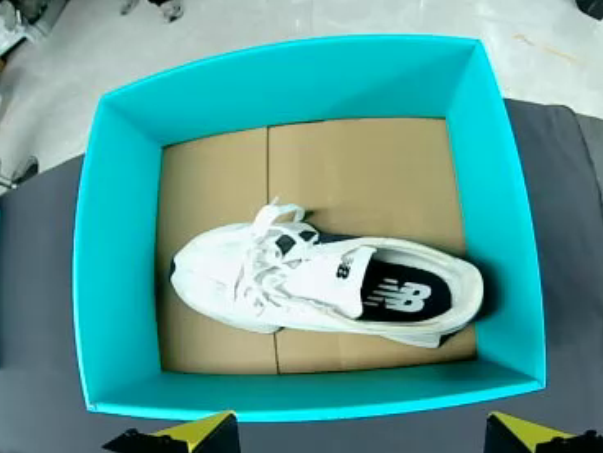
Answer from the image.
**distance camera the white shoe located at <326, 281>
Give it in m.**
approx. 0.24 metres

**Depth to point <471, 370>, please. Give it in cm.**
approx. 25 centimetres

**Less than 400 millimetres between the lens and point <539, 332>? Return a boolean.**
true

